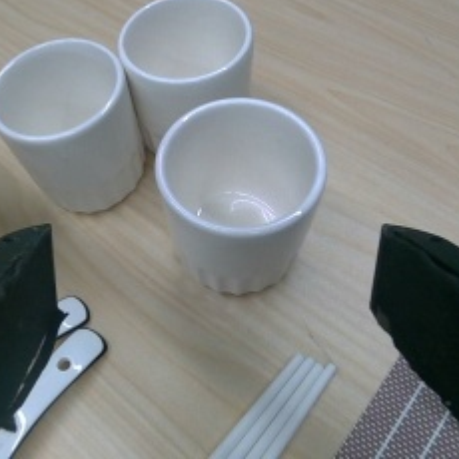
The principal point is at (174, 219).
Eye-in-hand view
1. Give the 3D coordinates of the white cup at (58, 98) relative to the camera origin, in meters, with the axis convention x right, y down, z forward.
(-0.061, -0.063, 0.226)
